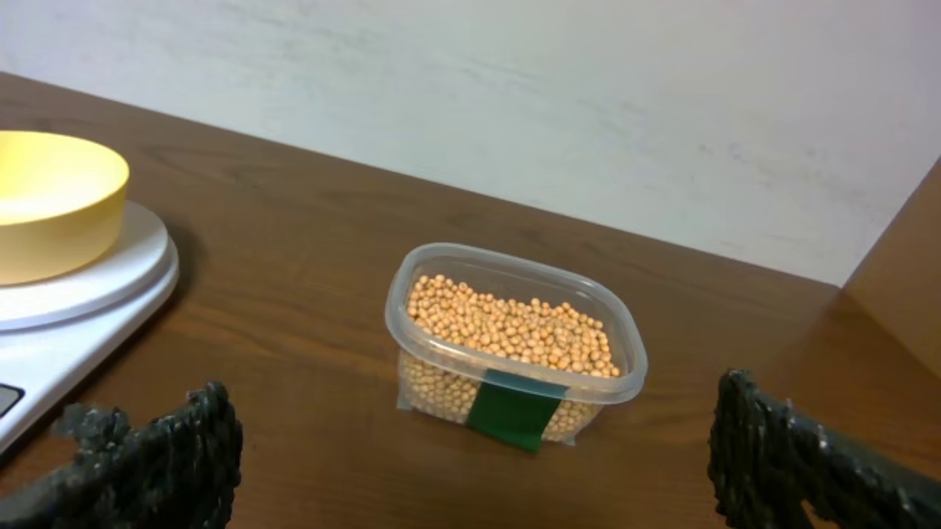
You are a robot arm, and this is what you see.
Input: To push the white scale @ x=69, y=315 out of the shot without it ever being centred, should the camera turn left or right? Format: JSON
Output: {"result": "right"}
Input: With the camera held level facing south, which way from centre lies the pale-yellow bowl @ x=63, y=174, west or east? Format: JSON
Output: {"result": "east"}
Input: If the image were rotated a full 360 degrees, which side would the pale-yellow bowl @ x=63, y=174 be on, right or left? Format: JSON
Output: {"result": "left"}
